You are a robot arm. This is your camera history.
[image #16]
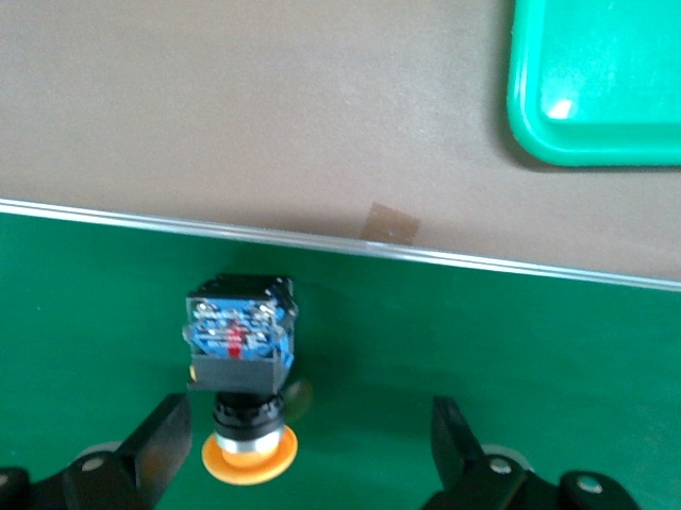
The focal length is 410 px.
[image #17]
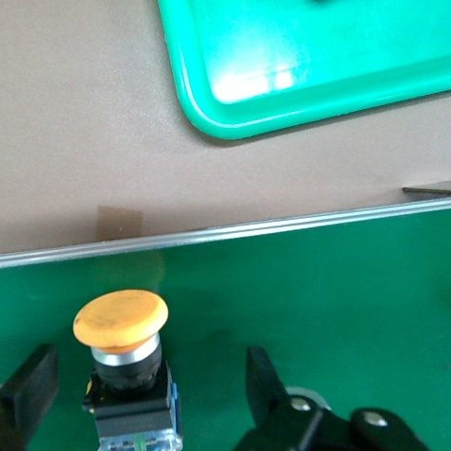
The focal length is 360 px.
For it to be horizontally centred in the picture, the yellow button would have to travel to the right.
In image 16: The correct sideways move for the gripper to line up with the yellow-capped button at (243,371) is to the left.
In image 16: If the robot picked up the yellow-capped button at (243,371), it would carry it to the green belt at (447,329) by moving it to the right in the frame.
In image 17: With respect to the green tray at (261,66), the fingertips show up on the left side of the frame.
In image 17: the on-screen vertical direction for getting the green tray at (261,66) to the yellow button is down
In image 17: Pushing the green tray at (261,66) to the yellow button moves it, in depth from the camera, closer
